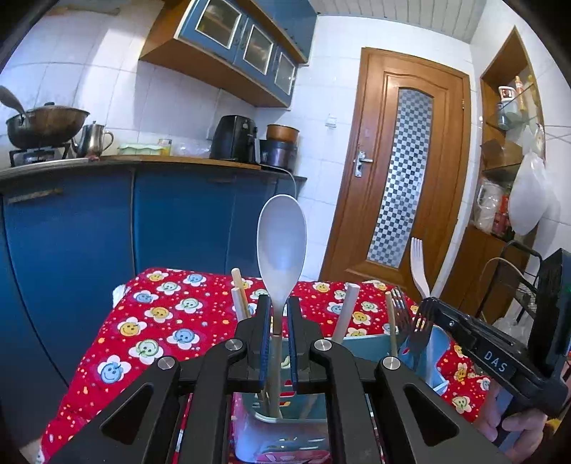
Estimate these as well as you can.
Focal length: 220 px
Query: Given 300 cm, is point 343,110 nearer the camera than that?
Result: Yes.
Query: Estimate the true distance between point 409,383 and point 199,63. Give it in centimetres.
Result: 124
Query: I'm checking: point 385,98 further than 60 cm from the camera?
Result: Yes.
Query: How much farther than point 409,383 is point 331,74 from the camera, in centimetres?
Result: 120
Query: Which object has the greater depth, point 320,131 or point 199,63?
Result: point 320,131
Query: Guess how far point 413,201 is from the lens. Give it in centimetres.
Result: 125
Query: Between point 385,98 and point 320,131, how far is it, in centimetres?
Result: 55
